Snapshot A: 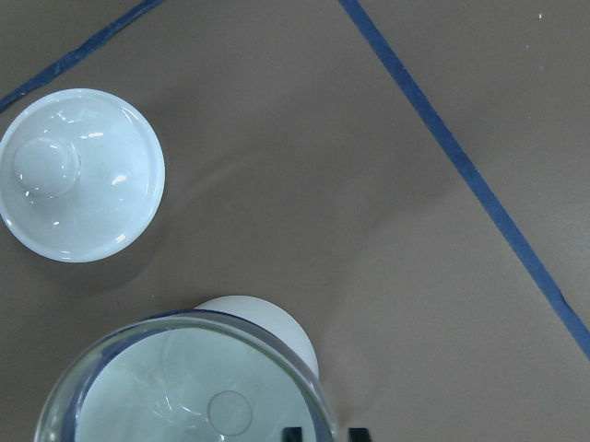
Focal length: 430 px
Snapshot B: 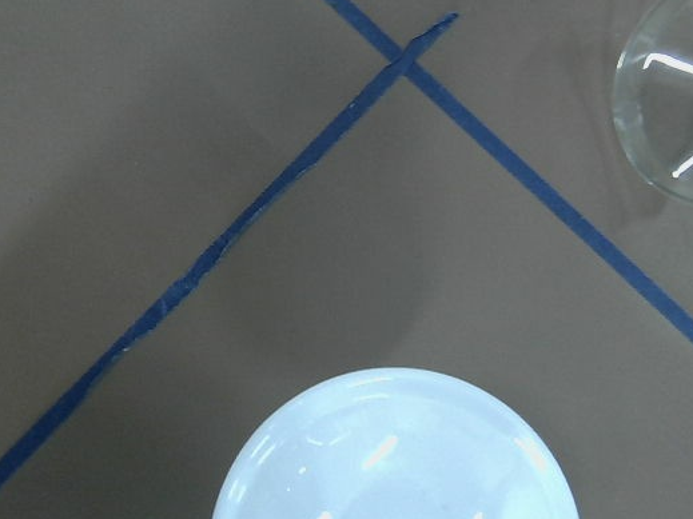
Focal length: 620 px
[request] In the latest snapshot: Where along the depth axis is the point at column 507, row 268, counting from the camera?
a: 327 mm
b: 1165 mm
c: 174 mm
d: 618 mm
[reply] a
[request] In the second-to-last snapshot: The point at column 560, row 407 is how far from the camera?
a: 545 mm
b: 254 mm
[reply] b
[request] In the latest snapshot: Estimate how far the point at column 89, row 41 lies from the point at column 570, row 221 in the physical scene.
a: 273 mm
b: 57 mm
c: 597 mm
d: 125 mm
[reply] a
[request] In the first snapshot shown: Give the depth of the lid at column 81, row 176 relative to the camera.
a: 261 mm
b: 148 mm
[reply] a
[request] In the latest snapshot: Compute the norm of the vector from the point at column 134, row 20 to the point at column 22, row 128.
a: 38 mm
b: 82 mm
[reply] b
